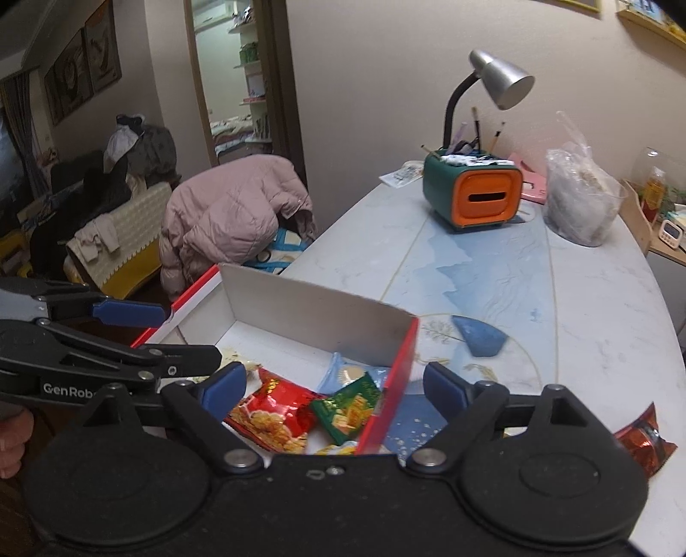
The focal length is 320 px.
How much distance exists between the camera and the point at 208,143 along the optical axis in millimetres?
1918

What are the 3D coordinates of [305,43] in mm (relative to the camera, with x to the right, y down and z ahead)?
(-120, -959, 957)

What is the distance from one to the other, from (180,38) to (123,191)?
41.61 inches

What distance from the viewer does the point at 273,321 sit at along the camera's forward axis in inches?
17.41

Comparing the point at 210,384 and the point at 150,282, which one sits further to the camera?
the point at 150,282

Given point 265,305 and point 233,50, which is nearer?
point 265,305

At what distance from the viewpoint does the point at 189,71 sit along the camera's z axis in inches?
60.40

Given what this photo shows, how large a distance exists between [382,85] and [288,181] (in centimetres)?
49.8

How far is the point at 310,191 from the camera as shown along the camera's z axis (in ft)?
4.625

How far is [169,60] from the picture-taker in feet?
4.494

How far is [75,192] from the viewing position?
5.090 feet

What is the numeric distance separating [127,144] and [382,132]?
1525mm

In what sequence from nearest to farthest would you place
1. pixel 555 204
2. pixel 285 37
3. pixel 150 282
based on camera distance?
pixel 555 204, pixel 150 282, pixel 285 37

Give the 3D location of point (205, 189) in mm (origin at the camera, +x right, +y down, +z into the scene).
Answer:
(-459, -358, 1010)

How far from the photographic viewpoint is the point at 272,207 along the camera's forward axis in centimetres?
107.7

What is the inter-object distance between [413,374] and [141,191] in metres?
1.852

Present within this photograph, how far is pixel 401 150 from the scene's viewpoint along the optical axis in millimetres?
1081
